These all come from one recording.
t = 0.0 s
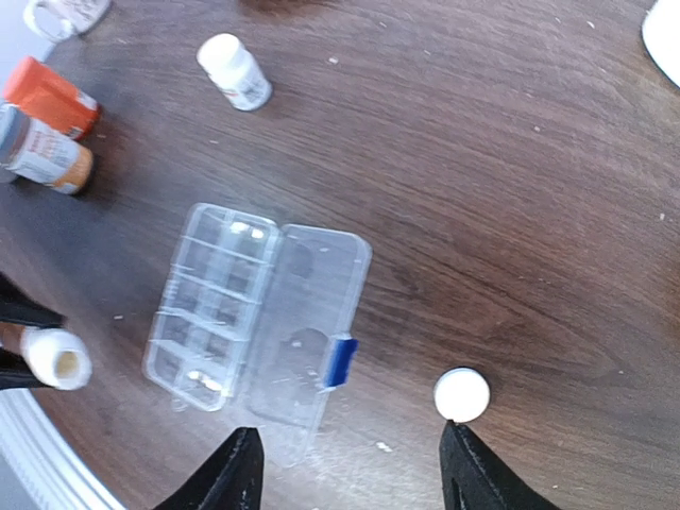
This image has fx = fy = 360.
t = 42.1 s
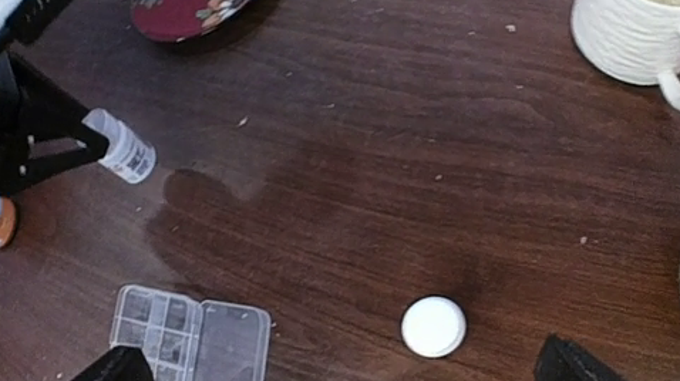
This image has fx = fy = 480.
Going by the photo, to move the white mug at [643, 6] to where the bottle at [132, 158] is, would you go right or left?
Left
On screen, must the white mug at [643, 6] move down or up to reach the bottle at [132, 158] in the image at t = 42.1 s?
Down
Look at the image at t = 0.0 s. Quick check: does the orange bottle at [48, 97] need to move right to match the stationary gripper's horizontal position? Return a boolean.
True
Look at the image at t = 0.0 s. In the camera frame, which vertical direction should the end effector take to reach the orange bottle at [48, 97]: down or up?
Up
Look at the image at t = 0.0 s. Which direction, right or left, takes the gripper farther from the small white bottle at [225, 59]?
Right
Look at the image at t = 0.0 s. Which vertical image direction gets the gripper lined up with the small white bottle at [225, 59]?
Up
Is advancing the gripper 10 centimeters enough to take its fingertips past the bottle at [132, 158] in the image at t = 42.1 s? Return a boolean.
False
